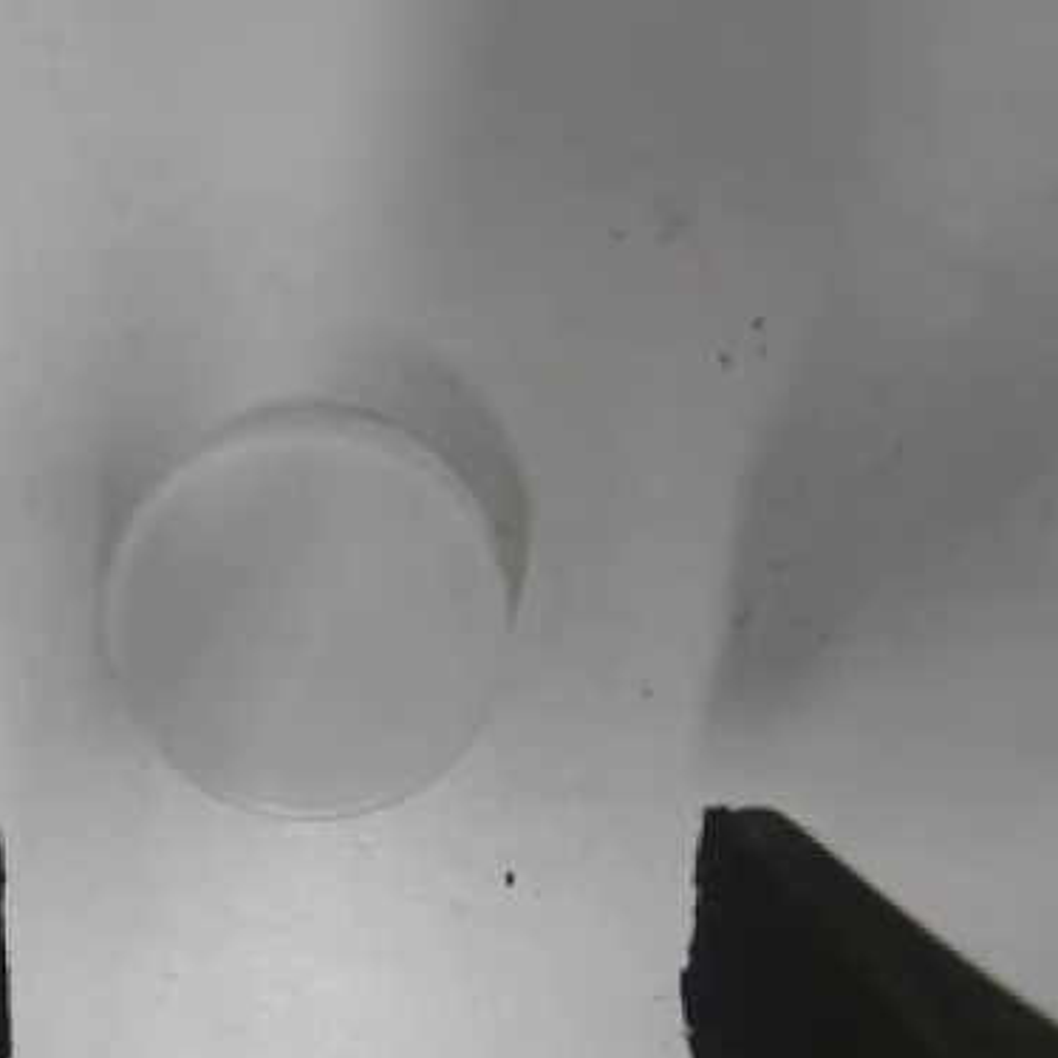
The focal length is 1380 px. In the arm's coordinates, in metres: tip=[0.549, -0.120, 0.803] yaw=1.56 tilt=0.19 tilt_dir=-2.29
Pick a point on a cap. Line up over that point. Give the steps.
Cap: pixel (312, 609)
Spot straight below the gripper: (377, 818)
Error right in the image ≈ -0.007 m
Error up in the image ≈ 0.020 m
Image right, in the arm's axes = (cos(yaw), sin(yaw)) = (cos(1.56), sin(1.56)) = (0.011, 1.000)
Image up, in the arm's axes = (-sin(yaw), cos(yaw)) = (-1.000, 0.011)
Move = error right × image right + error up × image up = -0.007 × (0.011, 1.000) + 0.020 × (-1.000, 0.011) = (-0.020, -0.007) m
New position = tip + move = (0.549, -0.120) + (-0.020, -0.007) = (0.529, -0.127) m
Length of the move = √((-0.020)² + (-0.007)²) = 0.021 m
Lined up already (within 0.02 m)? 0.021 ≥ 0.02, so no
